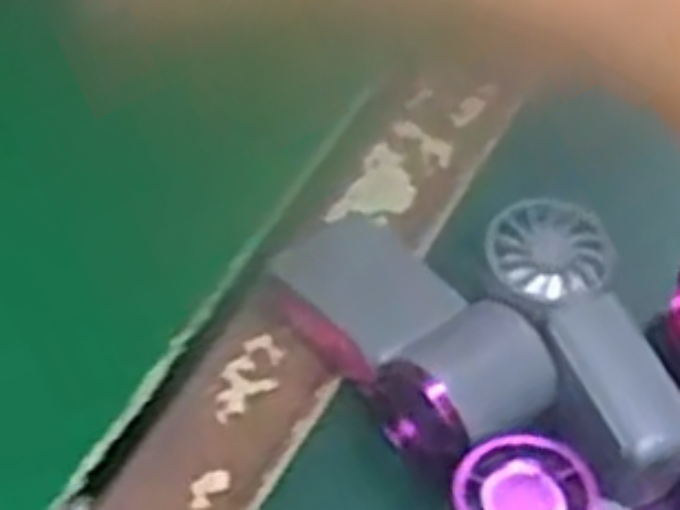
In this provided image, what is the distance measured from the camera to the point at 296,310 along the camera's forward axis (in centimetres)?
48.9

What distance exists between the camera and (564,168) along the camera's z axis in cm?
53.9

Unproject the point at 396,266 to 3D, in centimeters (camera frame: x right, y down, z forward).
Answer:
(1.8, 0.4, 48.8)

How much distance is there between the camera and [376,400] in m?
0.472

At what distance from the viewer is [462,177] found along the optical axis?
53.9cm

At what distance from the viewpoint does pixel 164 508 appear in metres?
0.458

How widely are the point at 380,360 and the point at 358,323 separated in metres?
0.018

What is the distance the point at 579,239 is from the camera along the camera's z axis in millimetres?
472

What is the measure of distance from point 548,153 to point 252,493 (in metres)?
0.167

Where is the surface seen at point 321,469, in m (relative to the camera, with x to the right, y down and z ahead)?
(-0.006, 0.065, 0.467)

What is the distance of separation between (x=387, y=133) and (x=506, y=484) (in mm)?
179

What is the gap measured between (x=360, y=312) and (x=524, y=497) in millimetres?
86

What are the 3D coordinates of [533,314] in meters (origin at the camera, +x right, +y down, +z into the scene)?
(0.057, 0.018, 0.459)

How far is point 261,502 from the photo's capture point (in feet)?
1.511

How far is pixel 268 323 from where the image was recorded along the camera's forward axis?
1.651 feet

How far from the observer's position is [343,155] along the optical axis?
56.1 centimetres
